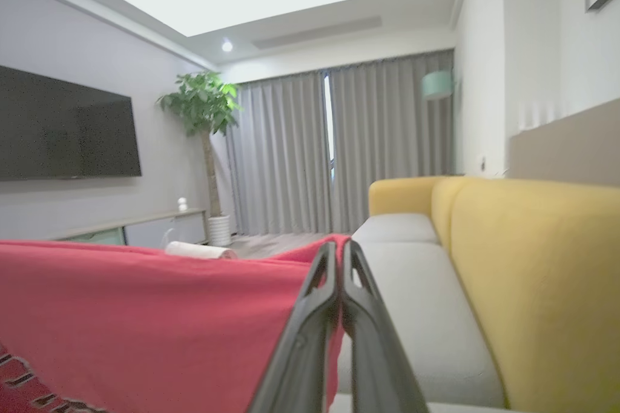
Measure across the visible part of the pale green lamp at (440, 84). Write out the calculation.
Real span ≈ 27.5 cm
Endpoints: (422, 88), (452, 83)
Span in the image = √((452 - 422)² + (88 - 83)²) = 30 px
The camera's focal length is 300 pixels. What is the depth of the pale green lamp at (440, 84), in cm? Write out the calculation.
Depth = focal length × real span / span in the image = 300 × 27.5 / 30 = 275.0 cm
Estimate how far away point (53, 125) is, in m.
1.98
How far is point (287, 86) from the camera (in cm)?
372.1
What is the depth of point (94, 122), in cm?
226.0
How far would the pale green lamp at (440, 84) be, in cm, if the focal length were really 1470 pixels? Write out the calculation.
Depth = focal length × real span / span in the image = 1470 × 27.5 / 30 = 1347.5 cm
